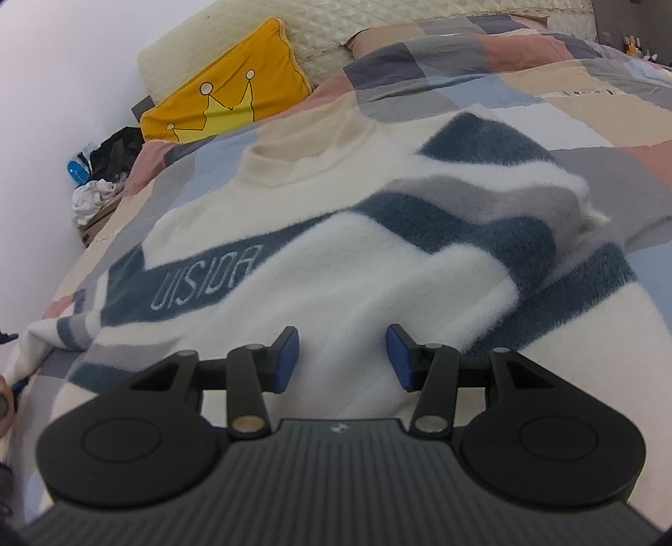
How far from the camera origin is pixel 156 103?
0.903 meters

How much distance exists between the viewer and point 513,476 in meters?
0.039

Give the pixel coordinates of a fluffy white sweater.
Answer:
[336, 269]

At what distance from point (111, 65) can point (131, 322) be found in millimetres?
1408

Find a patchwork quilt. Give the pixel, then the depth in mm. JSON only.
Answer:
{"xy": [546, 75], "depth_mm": 446}

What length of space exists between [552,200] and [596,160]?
0.178 meters

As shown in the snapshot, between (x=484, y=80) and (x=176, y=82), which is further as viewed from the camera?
(x=176, y=82)

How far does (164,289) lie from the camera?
0.272 m

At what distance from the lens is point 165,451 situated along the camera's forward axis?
4.3cm

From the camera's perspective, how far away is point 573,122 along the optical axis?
305 mm

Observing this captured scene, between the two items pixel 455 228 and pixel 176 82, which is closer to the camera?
pixel 455 228

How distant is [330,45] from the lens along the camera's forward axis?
30.60 inches

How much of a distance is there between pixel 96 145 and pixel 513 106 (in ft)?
5.197

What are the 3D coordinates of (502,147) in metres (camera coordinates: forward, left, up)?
(0.219, -0.130, 0.095)

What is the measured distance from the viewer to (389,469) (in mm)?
45

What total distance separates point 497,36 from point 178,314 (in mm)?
791

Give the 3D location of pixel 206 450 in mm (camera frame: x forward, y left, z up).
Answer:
(46, 25, -35)

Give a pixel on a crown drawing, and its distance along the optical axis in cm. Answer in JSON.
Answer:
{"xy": [227, 105], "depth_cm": 77.6}

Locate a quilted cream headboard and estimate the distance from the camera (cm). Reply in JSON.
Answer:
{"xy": [322, 31], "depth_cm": 75.1}

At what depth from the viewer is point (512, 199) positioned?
0.169 meters

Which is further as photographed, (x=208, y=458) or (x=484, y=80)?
(x=484, y=80)
